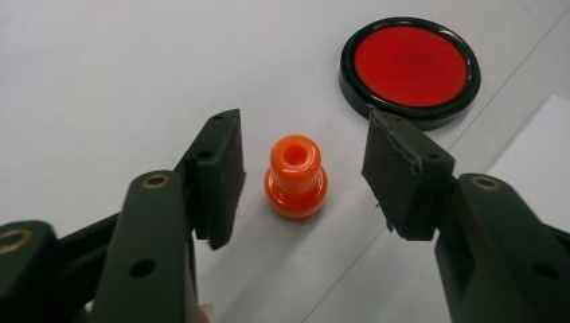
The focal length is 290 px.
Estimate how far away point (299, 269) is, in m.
0.116
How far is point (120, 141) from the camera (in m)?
0.147
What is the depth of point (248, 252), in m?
0.120
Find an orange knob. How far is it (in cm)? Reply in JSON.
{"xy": [296, 175], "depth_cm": 9.9}
